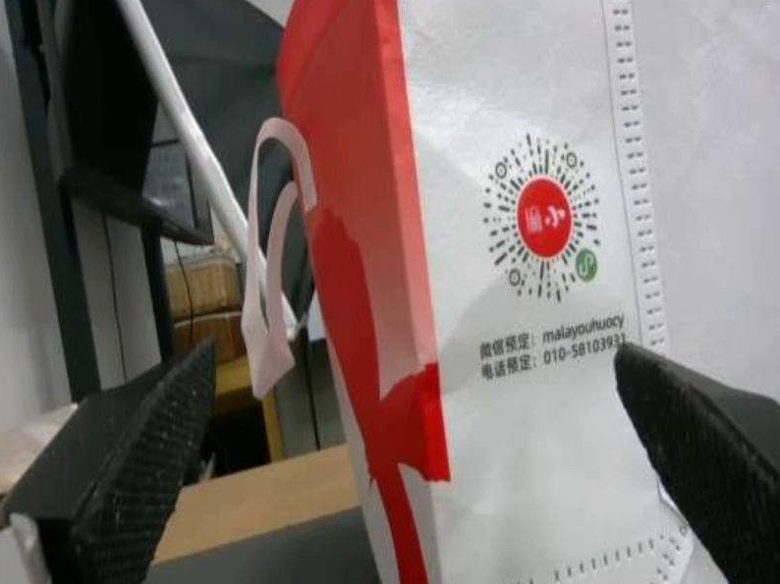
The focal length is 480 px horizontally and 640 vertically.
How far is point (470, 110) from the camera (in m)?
0.176
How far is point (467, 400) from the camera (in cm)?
18.5
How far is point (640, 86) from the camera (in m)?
0.189
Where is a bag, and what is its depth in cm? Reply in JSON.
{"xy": [466, 112], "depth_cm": 17.6}
